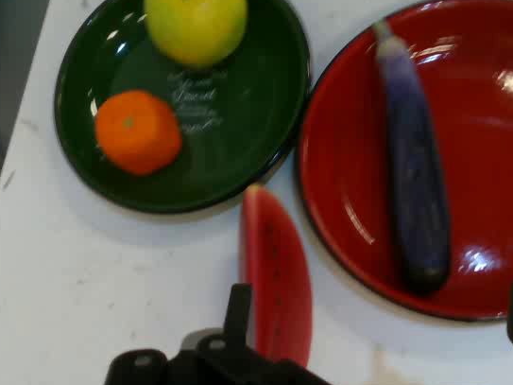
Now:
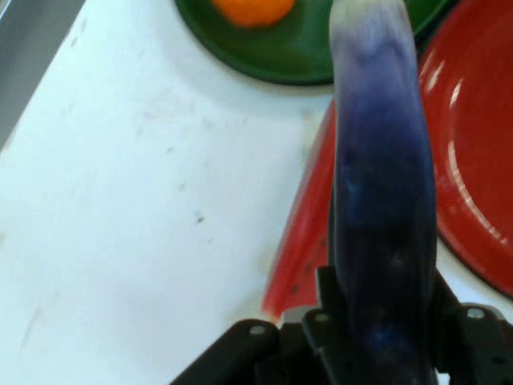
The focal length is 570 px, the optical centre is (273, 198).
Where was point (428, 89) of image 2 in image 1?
[313, 173]
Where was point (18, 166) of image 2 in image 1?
out of view
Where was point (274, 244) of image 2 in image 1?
hidden
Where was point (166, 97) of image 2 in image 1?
[93, 259]
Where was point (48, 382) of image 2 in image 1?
out of view
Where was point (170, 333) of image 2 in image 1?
out of view
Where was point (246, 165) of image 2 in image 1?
[185, 291]
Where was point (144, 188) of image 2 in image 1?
[97, 349]
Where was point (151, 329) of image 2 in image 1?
out of view
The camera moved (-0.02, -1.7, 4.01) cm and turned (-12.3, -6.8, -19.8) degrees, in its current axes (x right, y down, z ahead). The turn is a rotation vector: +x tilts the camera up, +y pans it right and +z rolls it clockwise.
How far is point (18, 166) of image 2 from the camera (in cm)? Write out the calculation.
Match in image 1: out of view, so can't triangulate
Depth ≈ 47.9 cm
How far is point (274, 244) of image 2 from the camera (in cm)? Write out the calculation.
Match in image 1: hidden, so can't triangulate
Depth ≈ 41.5 cm
